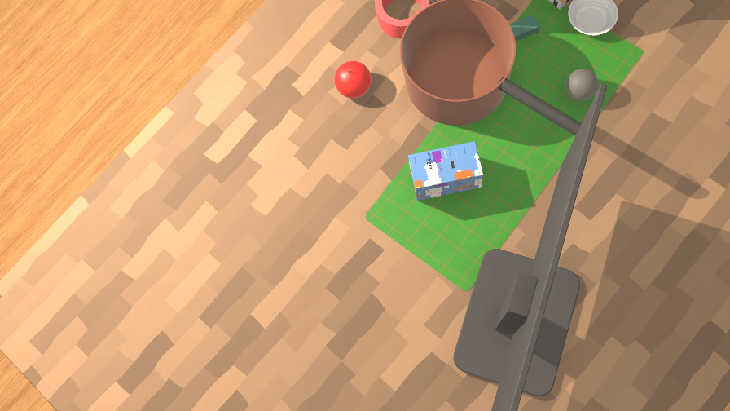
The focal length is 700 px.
- Can you tell how far the ball located at x=582, y=84 is from the camera, in metres? Digits only.
= 1.24
- Depth to the pot located at x=464, y=64, please. (Unit: metres) Digits only.
= 1.33
- Can you tell how far the box located at x=446, y=170 is from the camera, in metres? Digits only.
= 1.21
- Need depth of the monitor located at x=527, y=296 from the camera. (Unit: metres) Digits only.
= 0.93
- Where along the depth axis is the spot at pixel x=497, y=320, counting from the camera, in metres? Digits only.
= 1.19
